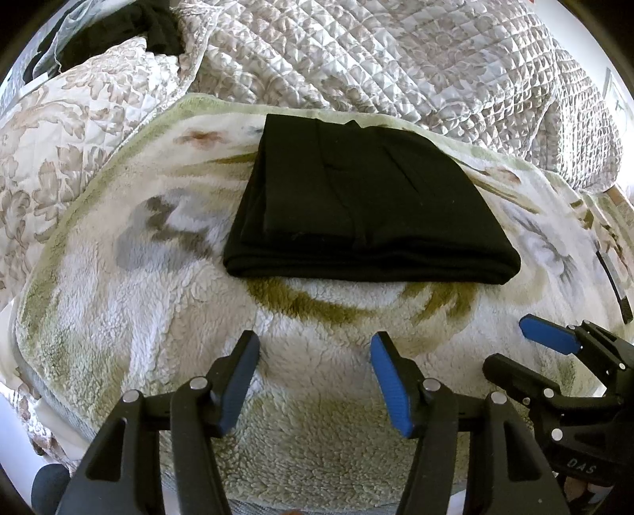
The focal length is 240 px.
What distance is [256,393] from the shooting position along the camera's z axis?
0.102m

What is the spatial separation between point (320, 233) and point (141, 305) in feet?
0.363

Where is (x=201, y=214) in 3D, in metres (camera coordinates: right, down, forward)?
(-0.084, -0.044, 0.166)

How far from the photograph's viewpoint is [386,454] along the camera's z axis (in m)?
0.087

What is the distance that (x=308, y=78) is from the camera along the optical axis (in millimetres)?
336

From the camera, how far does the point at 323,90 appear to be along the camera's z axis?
353 mm

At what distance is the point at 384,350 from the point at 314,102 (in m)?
0.440

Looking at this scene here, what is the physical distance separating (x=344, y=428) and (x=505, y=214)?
297 mm

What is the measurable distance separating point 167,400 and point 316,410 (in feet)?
0.213

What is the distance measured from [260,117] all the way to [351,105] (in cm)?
18.3

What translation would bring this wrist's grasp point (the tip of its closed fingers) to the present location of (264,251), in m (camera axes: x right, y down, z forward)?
(-0.028, -0.047, 0.006)

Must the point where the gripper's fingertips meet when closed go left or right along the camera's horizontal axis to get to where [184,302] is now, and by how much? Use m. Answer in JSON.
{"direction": "left", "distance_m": 0.071}

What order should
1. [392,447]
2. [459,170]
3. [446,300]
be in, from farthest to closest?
[459,170], [446,300], [392,447]

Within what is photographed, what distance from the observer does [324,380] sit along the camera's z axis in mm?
109

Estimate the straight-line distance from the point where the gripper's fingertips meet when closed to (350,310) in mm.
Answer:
26

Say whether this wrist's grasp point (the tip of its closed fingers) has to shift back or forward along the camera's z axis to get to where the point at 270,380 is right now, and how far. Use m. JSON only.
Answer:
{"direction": "back", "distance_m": 0.024}

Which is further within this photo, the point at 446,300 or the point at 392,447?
the point at 446,300

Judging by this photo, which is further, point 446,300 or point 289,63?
point 289,63

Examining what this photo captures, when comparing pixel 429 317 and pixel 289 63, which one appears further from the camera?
pixel 289 63

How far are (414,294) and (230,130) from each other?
11.33 inches

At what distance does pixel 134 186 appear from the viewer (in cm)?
17.3

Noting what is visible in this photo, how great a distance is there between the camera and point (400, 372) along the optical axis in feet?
0.262

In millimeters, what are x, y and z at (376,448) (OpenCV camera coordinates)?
(29, 82, 89)

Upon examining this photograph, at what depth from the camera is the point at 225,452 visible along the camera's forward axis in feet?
0.266

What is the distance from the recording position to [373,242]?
0.432ft

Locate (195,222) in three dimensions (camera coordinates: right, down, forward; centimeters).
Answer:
(-8.5, -3.6, 16.0)

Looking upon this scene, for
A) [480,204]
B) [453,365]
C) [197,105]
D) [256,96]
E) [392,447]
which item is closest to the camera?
[392,447]
